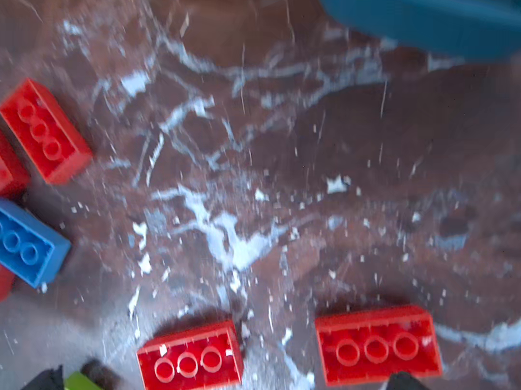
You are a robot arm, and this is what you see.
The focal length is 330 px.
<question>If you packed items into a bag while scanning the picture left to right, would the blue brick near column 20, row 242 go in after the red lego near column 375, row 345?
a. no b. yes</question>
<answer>a</answer>
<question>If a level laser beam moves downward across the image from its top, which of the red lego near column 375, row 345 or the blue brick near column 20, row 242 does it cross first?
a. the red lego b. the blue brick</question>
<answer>b</answer>
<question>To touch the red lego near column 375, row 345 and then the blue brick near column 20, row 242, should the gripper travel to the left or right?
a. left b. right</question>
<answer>a</answer>
